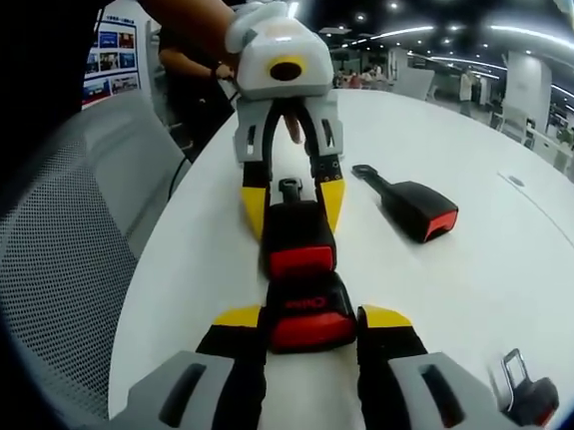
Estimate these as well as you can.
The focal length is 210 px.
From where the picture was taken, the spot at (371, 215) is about 21 cm away.
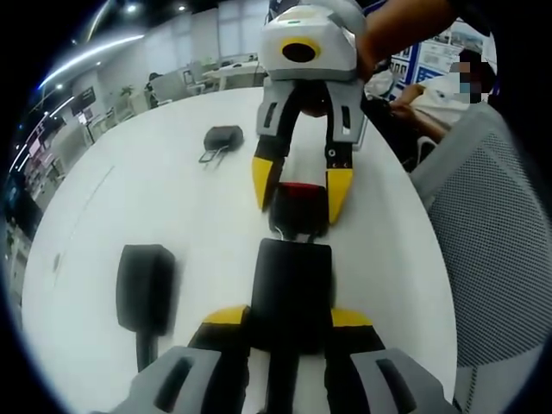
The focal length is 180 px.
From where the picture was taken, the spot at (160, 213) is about 17 cm away.
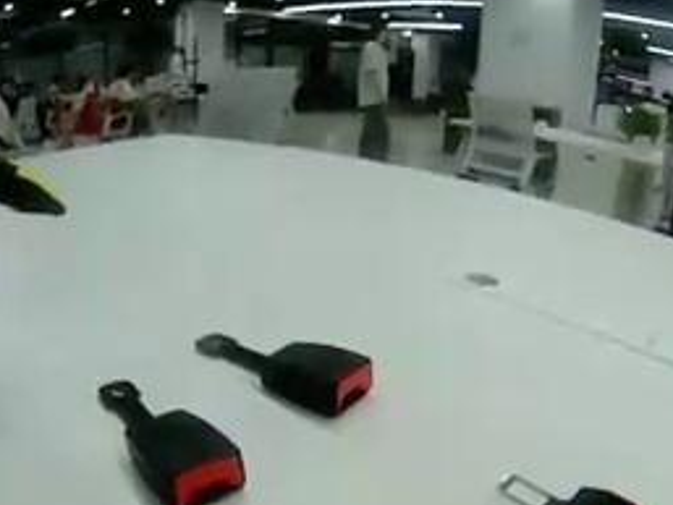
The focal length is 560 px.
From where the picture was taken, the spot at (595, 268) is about 78 cm away.
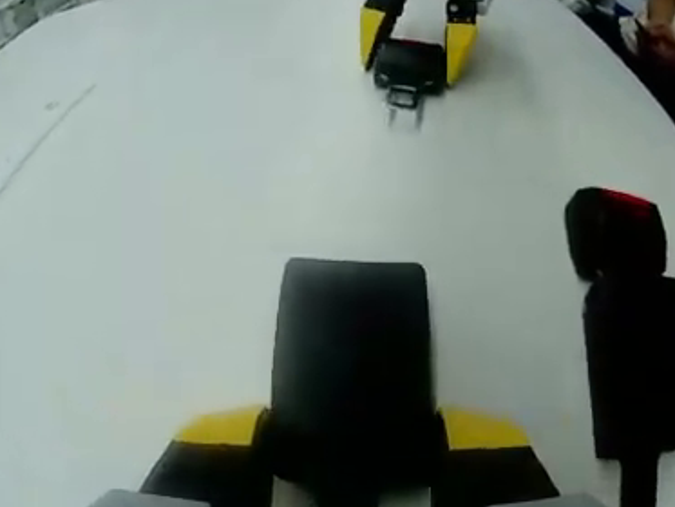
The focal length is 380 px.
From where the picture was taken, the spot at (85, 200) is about 19 cm away.
